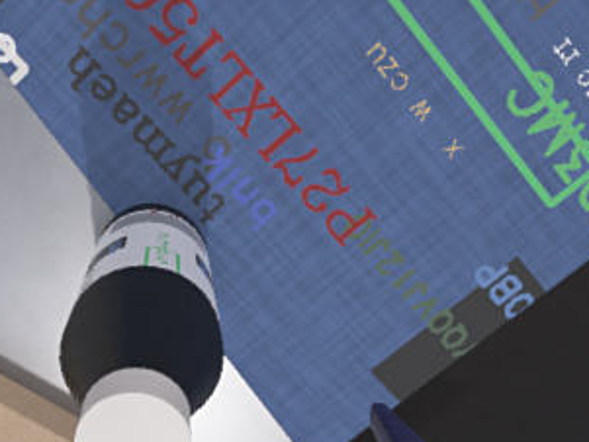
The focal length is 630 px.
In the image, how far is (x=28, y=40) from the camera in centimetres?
26.9

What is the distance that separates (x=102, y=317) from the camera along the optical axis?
0.599 ft

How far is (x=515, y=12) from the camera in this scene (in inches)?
12.17

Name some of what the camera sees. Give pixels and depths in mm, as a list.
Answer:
- bottle [141, 349]: 172 mm

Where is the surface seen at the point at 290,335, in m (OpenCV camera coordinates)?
(-0.004, 0.060, 0.330)

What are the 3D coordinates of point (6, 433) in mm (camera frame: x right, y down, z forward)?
(-142, 105, 288)

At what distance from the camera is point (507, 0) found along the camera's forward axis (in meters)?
0.31

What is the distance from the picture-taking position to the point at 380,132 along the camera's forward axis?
31.1 cm

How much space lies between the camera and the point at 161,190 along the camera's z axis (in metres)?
0.30

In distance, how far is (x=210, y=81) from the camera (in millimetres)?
290

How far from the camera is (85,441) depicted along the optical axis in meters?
0.15
